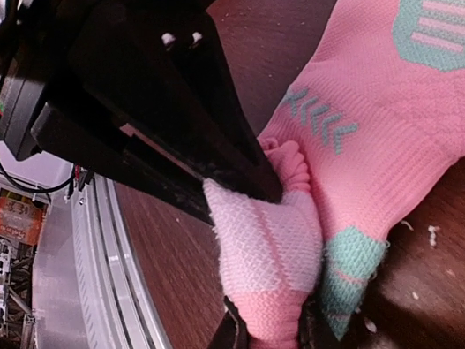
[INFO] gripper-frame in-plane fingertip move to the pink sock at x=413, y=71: 4.4 cm to the right, then 7.5 cm up
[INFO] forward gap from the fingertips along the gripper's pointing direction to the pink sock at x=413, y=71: 2.6 cm
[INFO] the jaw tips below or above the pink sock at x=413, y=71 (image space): below
